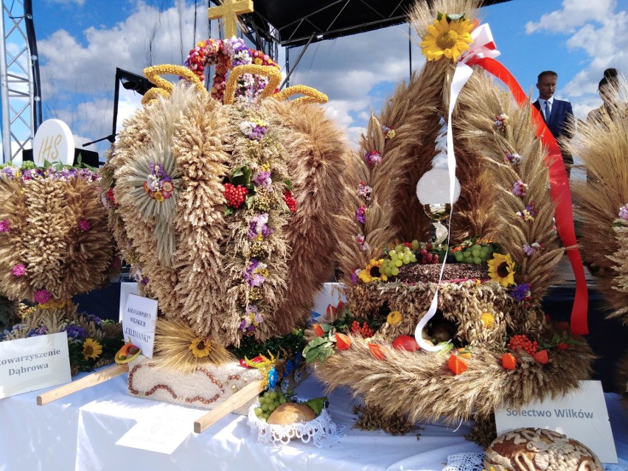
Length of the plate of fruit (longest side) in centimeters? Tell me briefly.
Looks like 27 centimeters.
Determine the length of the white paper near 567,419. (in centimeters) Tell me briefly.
28 centimeters end to end.
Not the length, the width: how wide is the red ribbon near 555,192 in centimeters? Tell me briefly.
That'd be about 5 centimeters.
